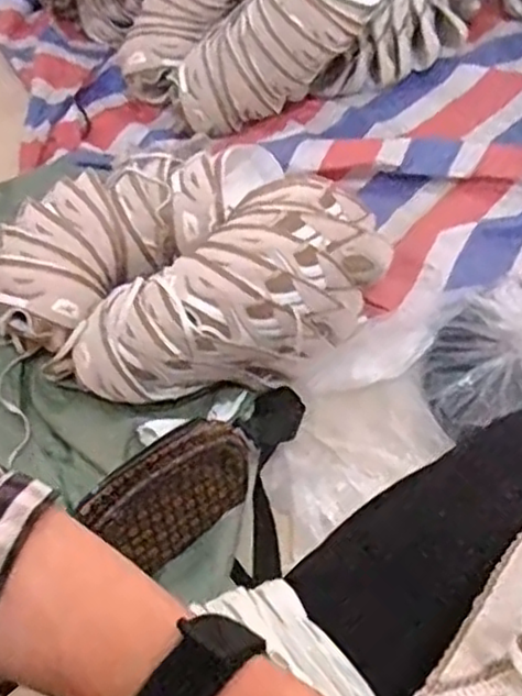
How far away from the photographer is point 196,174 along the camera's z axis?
100.3cm

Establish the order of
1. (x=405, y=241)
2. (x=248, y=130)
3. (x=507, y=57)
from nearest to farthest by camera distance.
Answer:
(x=405, y=241) → (x=248, y=130) → (x=507, y=57)

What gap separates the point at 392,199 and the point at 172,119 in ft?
1.409

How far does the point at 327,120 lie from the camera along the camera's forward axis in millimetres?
1348

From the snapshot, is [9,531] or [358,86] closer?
[9,531]

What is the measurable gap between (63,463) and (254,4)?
82.0cm

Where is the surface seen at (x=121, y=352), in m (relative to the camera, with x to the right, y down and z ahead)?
(-0.166, 0.005, 0.880)

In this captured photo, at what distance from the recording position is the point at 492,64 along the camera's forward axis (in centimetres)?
141.6

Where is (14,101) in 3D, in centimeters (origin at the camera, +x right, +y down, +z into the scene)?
(-50.2, -50.4, 148.9)

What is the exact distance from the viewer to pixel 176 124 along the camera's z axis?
4.427ft

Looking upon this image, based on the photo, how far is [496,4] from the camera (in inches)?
60.22

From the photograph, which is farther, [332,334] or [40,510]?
[332,334]

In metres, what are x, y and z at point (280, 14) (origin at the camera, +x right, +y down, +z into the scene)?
(0.031, -0.545, 1.216)

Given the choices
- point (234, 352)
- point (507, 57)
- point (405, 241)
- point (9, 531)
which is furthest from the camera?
point (507, 57)

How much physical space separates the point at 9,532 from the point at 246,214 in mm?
719

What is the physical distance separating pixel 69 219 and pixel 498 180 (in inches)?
27.07

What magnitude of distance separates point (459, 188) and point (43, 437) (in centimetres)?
75.7

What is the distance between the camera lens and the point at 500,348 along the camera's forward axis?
0.899 meters

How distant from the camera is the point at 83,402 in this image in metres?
0.935

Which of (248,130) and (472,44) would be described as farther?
(472,44)

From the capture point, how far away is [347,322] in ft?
3.173

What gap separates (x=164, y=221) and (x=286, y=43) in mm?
423

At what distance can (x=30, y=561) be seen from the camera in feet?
0.870
